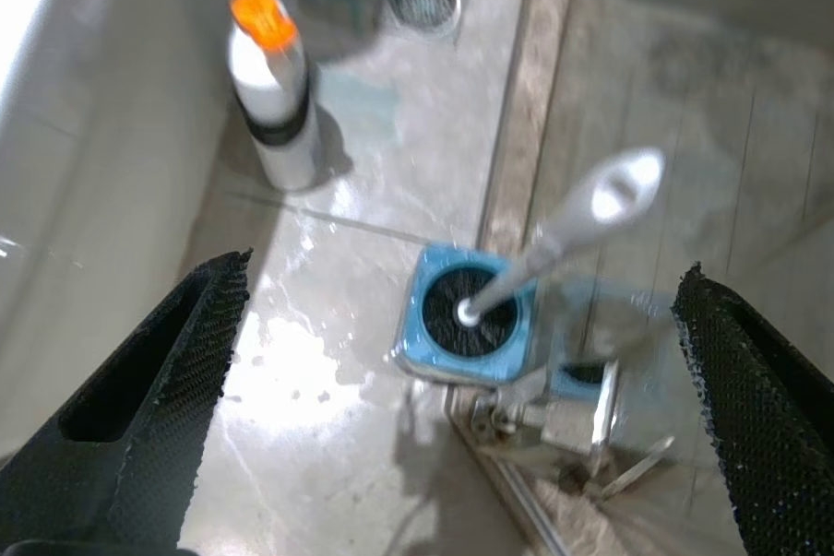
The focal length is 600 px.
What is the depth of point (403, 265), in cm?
66.6
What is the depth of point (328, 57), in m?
0.68
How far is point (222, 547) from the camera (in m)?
0.62
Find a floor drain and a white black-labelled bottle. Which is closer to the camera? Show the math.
Floor drain: pixel (428, 9), depth ≈ 70.8 cm
White black-labelled bottle: pixel (268, 65), depth ≈ 43.0 cm
Comparison: 43.0 < 70.8
Closer: white black-labelled bottle
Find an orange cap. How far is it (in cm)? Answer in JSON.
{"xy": [260, 17], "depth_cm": 40.2}
